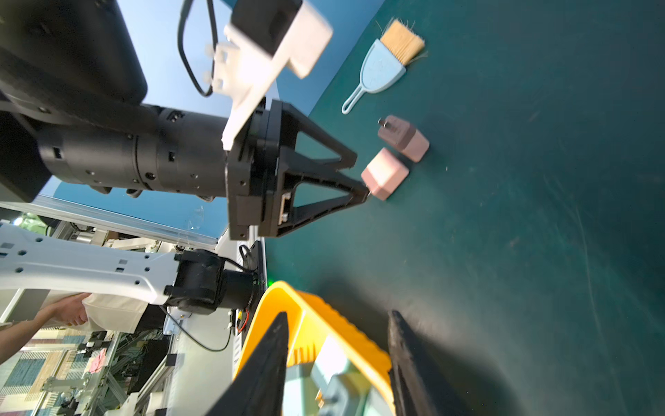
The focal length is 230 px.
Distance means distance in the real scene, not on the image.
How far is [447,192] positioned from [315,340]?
9.06 inches

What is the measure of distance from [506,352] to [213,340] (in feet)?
1.904

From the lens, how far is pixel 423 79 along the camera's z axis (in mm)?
307

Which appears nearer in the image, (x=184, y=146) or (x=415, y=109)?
(x=184, y=146)

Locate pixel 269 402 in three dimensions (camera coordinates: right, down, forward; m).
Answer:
(-0.020, 0.061, 0.075)

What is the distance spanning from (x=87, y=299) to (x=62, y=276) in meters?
1.156

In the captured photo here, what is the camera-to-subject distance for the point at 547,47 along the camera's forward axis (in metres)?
0.205

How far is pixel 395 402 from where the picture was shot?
3.30 inches

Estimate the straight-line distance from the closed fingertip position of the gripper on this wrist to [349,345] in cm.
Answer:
11.1

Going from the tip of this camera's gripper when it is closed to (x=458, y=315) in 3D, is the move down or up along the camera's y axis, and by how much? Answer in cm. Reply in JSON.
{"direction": "down", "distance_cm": 3.9}

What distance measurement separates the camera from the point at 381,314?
24.1 cm

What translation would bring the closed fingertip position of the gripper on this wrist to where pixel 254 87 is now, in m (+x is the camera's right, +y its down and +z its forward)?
(-0.045, -0.109, 0.037)

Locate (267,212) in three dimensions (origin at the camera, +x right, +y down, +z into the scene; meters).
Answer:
(-0.045, 0.009, 0.163)

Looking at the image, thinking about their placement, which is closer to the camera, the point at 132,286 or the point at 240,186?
the point at 240,186

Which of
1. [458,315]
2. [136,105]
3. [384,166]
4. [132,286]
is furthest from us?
[132,286]

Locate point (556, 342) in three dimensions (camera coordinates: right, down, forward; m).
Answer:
(0.140, 0.085, 0.146)

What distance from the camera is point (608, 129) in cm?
15.9

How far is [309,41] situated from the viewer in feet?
0.398

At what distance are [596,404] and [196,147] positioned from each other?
26.8 cm

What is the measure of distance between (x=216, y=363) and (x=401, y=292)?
1.511 feet

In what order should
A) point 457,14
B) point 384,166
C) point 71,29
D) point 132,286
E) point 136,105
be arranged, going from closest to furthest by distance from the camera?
point 71,29 → point 136,105 → point 384,166 → point 457,14 → point 132,286

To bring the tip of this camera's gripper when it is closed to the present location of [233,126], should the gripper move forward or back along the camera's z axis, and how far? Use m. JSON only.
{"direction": "forward", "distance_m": 0.043}

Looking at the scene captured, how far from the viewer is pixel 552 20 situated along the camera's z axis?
21.0cm

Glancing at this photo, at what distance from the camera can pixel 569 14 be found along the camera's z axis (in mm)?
201

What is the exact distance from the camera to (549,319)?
0.151 metres

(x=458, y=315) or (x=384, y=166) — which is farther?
(x=384, y=166)

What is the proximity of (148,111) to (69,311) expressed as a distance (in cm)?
154.4
